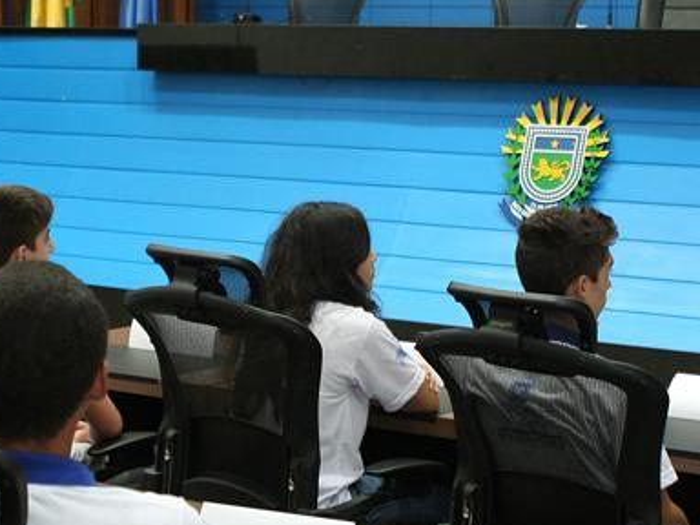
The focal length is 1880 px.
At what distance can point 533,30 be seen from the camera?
688 centimetres

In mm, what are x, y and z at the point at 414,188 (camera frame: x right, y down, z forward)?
(251, -288, 7341)

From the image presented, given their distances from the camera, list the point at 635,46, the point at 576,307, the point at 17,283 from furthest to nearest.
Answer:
the point at 635,46
the point at 576,307
the point at 17,283

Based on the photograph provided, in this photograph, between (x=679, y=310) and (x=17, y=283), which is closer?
(x=17, y=283)

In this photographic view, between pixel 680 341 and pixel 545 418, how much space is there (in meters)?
3.72

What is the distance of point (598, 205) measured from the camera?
22.6ft

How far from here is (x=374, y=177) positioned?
24.3 ft

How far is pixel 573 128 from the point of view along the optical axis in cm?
691

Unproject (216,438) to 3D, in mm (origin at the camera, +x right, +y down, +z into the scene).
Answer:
(-262, 343, 3689)

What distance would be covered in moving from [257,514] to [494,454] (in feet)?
2.68

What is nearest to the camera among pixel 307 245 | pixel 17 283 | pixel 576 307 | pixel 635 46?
pixel 17 283

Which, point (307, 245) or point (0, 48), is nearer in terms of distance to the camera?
point (307, 245)

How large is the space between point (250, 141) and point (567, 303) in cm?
469

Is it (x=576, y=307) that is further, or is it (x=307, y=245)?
(x=307, y=245)

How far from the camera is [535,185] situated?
22.9 ft

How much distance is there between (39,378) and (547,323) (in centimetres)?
140

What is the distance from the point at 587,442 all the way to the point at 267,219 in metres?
4.52

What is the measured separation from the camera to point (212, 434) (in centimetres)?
369

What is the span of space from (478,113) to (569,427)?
13.4 ft

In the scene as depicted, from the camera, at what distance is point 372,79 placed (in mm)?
7385

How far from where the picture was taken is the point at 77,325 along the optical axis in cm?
202

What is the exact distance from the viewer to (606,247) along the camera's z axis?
359 centimetres

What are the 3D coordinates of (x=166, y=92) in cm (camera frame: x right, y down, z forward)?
(-78, -72, 792)
